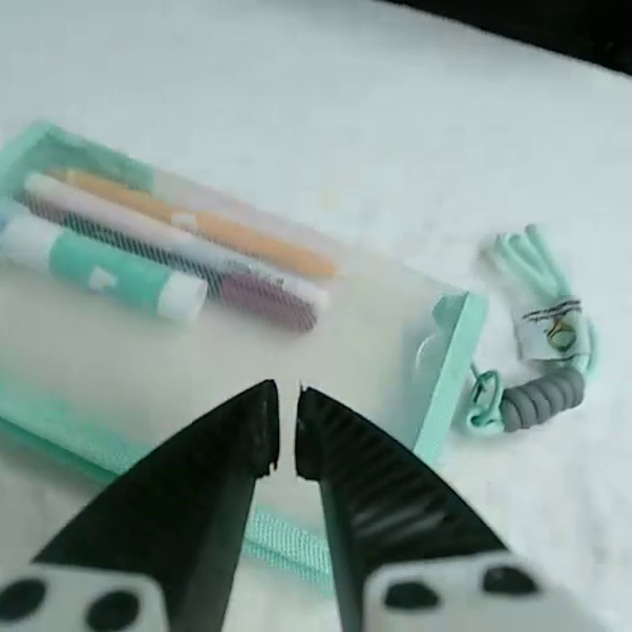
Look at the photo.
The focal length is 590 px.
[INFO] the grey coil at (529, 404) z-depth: 0.226 metres
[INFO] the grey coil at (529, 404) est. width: 0.015 metres
